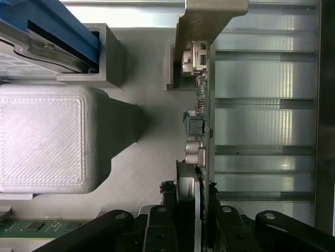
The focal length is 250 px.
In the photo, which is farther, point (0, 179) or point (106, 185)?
point (106, 185)

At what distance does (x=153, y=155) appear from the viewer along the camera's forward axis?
0.671 feet

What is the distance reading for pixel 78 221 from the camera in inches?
8.04

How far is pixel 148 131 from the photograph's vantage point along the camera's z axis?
20.4 centimetres

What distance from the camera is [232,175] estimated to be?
8.19 inches

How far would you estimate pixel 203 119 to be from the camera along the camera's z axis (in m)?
0.129

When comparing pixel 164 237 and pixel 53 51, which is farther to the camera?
pixel 53 51

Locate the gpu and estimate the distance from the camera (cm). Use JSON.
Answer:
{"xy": [202, 123], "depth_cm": 13.0}

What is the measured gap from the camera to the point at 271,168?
0.675 ft

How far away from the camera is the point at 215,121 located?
20.6 cm

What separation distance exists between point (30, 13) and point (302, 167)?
0.215 m

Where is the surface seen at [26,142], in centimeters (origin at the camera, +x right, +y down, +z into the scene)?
(-3.5, 0.4, 6.2)

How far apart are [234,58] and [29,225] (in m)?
0.214

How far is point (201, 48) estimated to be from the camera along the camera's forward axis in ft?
0.384

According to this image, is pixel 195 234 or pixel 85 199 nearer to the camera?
pixel 195 234

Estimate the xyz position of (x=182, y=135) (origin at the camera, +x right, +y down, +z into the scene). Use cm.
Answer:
(1.3, 0.8, 20.3)

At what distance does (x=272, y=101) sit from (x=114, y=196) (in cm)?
15.5

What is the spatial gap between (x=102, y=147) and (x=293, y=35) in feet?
0.644
